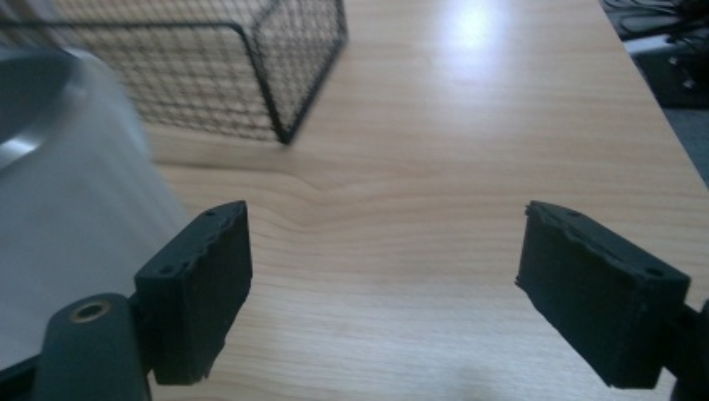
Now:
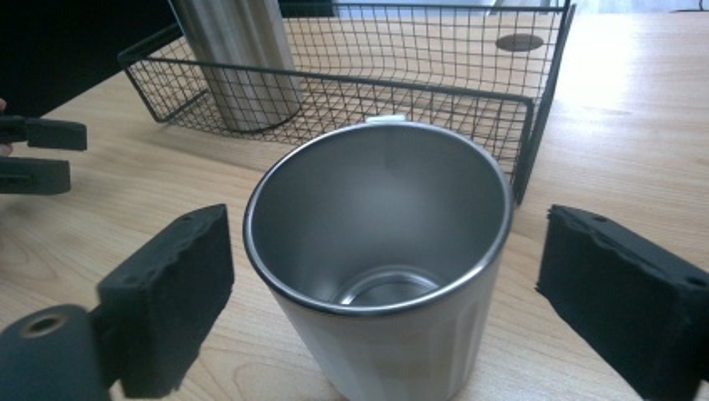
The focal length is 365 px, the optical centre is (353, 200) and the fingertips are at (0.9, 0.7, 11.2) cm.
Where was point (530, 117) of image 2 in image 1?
[257, 50]
